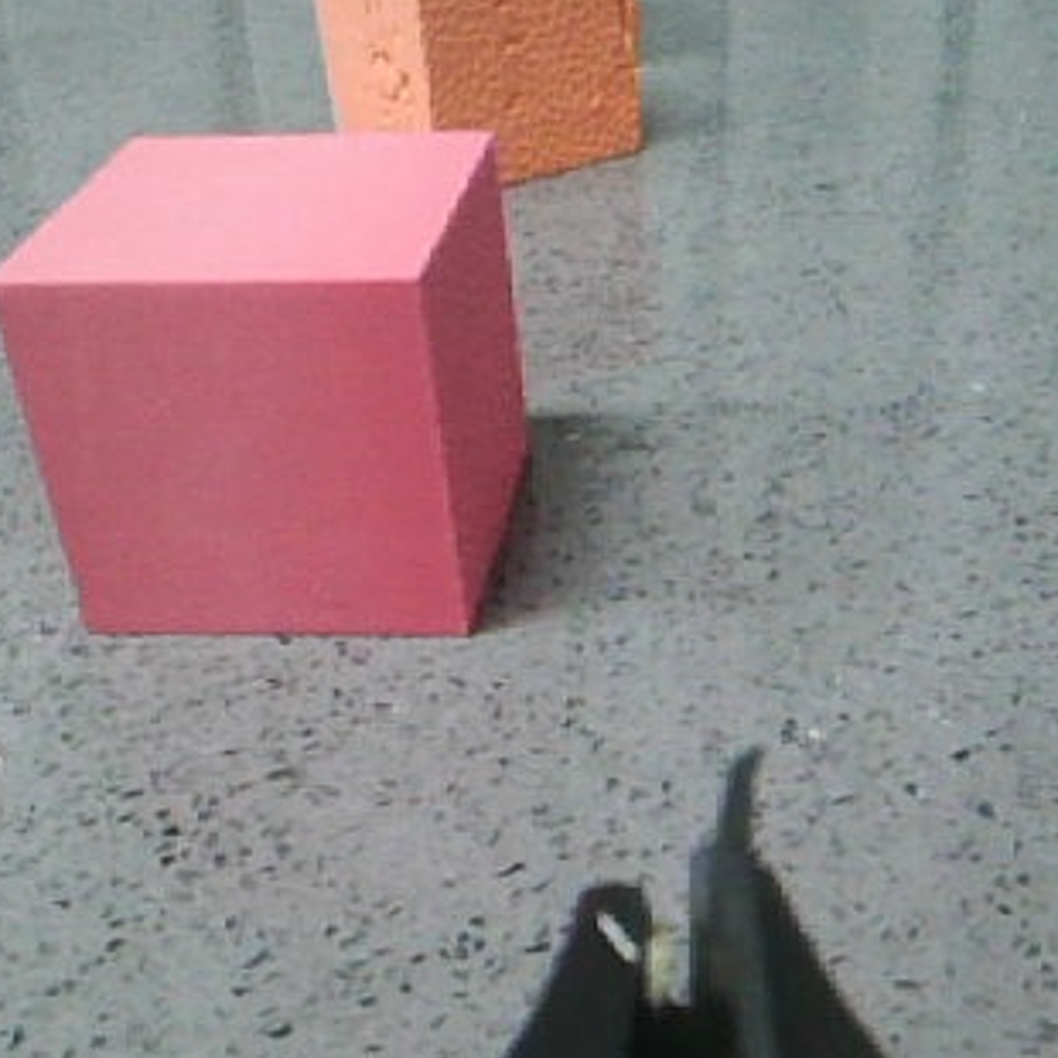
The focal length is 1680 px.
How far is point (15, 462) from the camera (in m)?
0.316
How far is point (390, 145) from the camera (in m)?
0.274
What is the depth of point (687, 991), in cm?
9.9
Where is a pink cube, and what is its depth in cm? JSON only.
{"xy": [257, 329], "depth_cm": 23.4}
